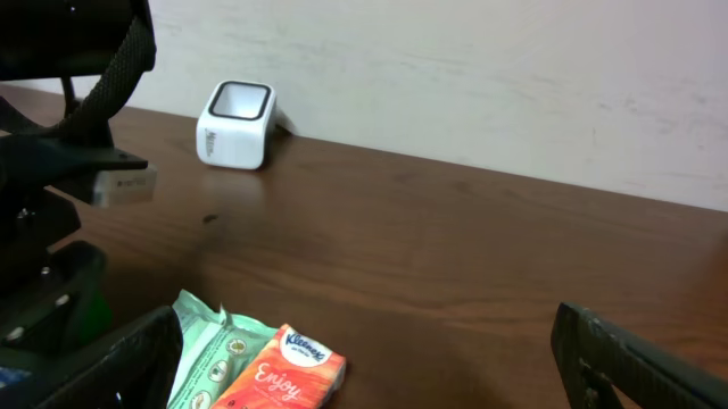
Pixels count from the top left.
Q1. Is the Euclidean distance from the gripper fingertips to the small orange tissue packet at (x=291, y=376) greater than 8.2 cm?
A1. Yes

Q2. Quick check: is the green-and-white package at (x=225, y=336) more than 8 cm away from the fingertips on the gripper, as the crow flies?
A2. Yes

